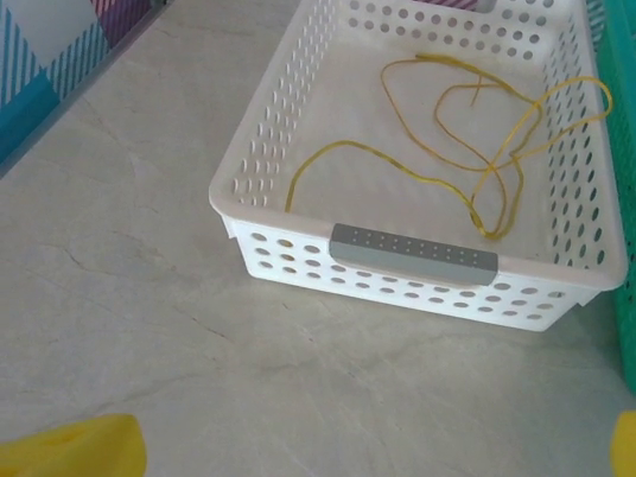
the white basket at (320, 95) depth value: 39.0 cm
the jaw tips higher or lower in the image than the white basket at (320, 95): lower
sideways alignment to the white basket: 4.4 cm left
